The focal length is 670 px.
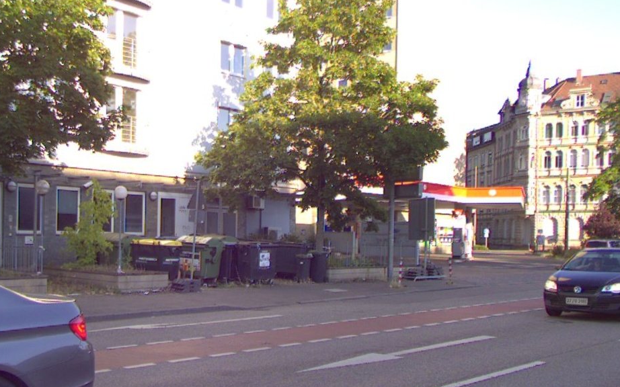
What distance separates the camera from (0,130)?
13.5 meters

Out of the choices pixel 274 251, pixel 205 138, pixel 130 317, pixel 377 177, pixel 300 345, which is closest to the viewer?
pixel 300 345

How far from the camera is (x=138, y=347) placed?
9.13m

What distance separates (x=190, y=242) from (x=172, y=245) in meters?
1.49

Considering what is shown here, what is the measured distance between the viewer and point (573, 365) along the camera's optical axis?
28.7ft

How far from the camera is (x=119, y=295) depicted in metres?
16.0

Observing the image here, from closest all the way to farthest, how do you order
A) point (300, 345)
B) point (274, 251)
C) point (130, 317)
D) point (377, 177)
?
point (300, 345) < point (130, 317) < point (274, 251) < point (377, 177)

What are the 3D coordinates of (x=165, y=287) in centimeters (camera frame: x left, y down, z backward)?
(394, 248, -1778)

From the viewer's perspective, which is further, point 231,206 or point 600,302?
point 231,206

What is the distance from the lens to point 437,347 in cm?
987

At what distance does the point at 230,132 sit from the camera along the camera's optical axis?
26309 mm

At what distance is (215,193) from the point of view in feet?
78.1

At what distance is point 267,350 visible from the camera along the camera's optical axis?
9.11 metres

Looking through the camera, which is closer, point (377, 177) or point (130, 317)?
point (130, 317)

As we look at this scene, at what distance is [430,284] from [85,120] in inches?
527

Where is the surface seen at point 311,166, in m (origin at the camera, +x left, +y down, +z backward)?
(0.05, -0.88, -23.84)

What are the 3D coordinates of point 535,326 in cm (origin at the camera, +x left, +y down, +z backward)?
(-384, 227, -1252)

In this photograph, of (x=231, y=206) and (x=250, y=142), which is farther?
(x=231, y=206)

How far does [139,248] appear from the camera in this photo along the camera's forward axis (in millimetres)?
18688

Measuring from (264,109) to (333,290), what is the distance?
8.31 metres

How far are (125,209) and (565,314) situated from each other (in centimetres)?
1540

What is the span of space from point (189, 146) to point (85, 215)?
833 centimetres

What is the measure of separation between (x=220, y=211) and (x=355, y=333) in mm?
18006
